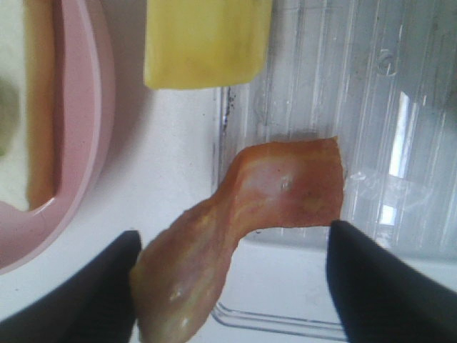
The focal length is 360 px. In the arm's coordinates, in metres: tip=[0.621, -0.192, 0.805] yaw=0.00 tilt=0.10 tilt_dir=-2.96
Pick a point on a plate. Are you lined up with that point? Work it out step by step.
Plate: at (84, 85)
Going straight down, the gripper lands at: (228, 251)
Gap right in the image ≈ -0.071 m
Gap up in the image ≈ 0.043 m
Image right, in the arm's axes = (cos(yaw), sin(yaw)) = (cos(0.00), sin(0.00)) = (1.000, 0.000)
Image up, in the arm's axes = (-sin(yaw), cos(yaw)) = (0.000, 1.000)
Move = gap right × image right + gap up × image up = -0.071 × (1.000, 0.000) + 0.043 × (0.000, 1.000) = (-0.071, 0.043) m
New position = tip + move = (0.621, -0.192) + (-0.071, 0.043) = (0.550, -0.149) m
Length of the move = √((-0.071)² + 0.043²) = 0.083 m
Lined up (within 0.02 m)? 0.083 ≥ 0.02, so no
